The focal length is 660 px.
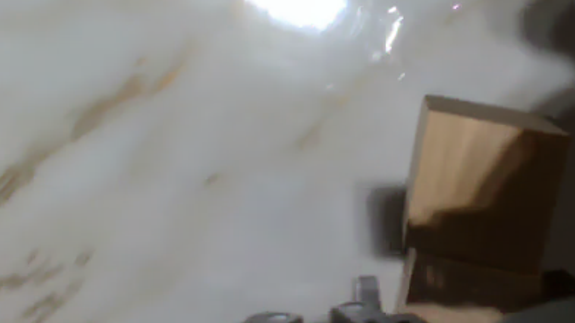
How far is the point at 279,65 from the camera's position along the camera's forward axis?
0.275 m

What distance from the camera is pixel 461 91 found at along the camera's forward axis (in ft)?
0.871

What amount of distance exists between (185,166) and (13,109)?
0.078 meters

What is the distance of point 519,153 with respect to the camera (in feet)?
0.722

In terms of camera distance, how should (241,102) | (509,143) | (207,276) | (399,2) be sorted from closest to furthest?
1. (509,143)
2. (399,2)
3. (241,102)
4. (207,276)

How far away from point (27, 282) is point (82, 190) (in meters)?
0.054

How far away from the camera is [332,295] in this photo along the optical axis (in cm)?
29.5

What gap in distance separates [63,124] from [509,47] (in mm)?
192

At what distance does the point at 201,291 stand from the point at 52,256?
7.0 centimetres

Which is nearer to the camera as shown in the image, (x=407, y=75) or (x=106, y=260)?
(x=407, y=75)

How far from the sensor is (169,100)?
28.7cm

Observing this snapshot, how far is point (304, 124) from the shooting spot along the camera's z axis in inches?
11.01

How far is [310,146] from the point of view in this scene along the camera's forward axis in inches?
11.08

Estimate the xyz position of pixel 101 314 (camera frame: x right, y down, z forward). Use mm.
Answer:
(-84, 70, 317)

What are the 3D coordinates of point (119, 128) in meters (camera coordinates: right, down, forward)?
(-0.072, -0.014, 0.294)

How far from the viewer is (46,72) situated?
293 millimetres

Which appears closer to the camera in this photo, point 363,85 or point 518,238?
point 518,238

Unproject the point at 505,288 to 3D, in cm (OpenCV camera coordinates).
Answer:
(7.7, 4.5, 23.2)

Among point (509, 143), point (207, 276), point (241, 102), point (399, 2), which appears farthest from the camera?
point (207, 276)

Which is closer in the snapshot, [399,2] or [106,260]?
[399,2]

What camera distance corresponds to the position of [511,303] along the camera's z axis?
0.231 metres

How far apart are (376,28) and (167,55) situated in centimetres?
8.8

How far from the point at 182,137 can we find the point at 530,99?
0.482ft
